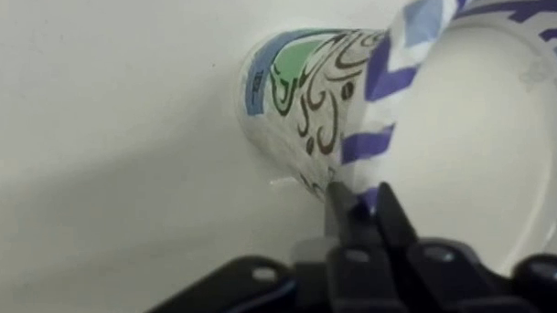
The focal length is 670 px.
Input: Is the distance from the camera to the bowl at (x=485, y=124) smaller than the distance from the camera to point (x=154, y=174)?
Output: yes
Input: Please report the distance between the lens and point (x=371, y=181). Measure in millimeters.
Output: approx. 153 mm
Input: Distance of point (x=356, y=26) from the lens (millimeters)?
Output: approx. 328 mm
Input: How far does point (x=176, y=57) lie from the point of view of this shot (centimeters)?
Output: approx. 28.9 cm
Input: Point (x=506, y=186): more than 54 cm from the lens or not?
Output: no
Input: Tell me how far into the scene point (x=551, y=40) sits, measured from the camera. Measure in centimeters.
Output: approx. 20.3 cm
